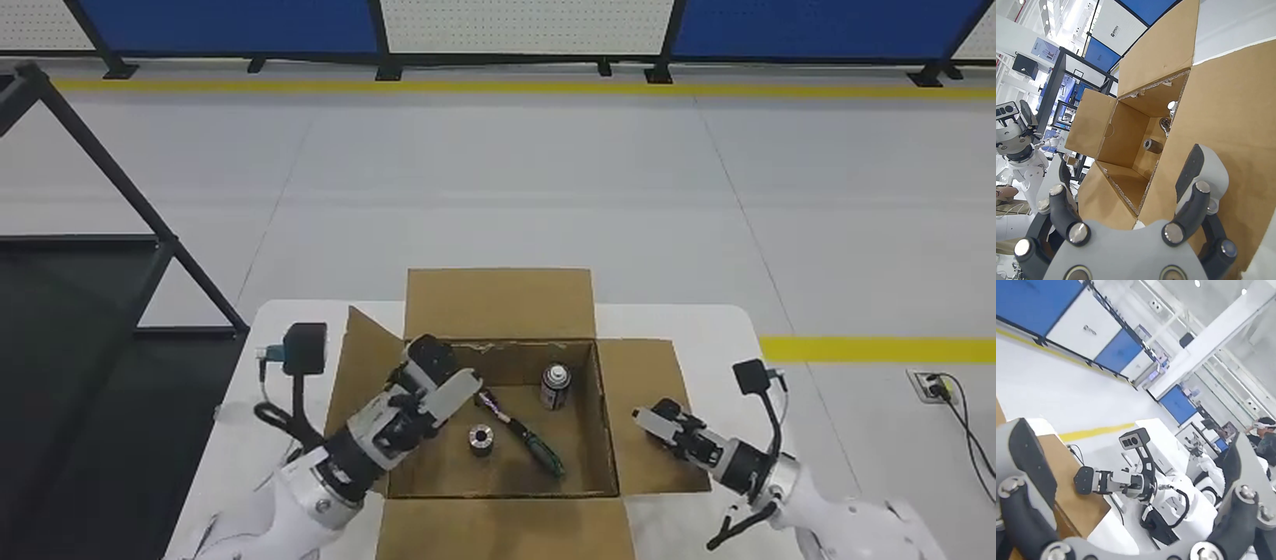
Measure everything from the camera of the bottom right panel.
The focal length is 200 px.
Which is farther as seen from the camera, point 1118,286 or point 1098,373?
point 1118,286

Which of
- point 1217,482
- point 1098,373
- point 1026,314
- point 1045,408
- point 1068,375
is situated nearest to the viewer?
point 1217,482

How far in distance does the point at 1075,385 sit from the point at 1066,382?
0.562ft

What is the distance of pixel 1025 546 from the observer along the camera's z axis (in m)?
0.061

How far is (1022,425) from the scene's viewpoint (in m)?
0.092

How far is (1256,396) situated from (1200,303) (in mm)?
3445

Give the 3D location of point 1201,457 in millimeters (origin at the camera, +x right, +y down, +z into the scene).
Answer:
(509, 293, 1564)

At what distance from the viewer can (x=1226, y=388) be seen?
6.851 m

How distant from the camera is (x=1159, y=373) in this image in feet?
21.781

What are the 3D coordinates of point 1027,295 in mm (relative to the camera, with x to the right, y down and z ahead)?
(-1265, -1457, 2284)

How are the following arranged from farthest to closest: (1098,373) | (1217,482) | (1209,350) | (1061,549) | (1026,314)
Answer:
(1209,350)
(1098,373)
(1026,314)
(1217,482)
(1061,549)

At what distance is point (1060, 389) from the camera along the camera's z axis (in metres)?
2.525

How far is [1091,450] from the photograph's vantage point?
2.177 meters

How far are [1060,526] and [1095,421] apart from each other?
7.810 feet

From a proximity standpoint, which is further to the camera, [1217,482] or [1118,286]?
[1118,286]

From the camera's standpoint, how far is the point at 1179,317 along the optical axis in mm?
6569

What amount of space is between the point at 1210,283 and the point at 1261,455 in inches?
245.38

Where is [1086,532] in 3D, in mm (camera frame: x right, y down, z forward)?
(-90, 204, 354)

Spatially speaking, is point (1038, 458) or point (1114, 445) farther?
point (1114, 445)

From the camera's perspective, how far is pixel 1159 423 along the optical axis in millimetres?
2295

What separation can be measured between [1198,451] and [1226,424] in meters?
5.816

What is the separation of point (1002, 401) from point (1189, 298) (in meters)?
6.506

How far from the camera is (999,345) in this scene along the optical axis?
2112 mm
